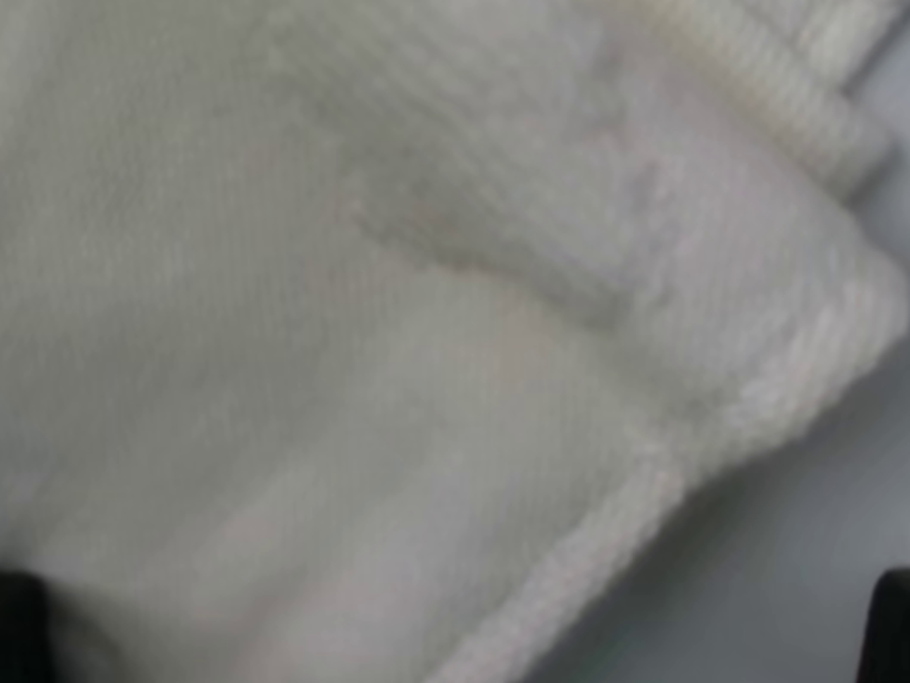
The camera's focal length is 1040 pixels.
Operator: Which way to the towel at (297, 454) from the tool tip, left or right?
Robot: Left.
